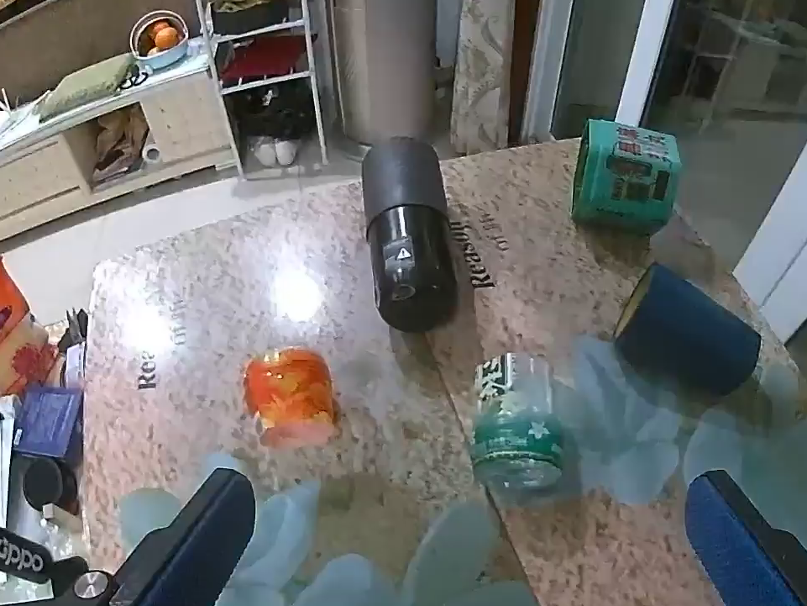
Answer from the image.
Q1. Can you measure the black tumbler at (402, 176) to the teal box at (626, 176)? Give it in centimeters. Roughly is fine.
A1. 20 cm

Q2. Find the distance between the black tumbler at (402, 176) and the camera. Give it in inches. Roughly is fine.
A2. 17 in

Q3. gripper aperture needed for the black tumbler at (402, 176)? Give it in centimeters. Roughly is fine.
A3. 7 cm

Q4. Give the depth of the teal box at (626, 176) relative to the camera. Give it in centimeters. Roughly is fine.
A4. 45 cm

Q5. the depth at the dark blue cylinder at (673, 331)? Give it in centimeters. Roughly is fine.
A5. 38 cm

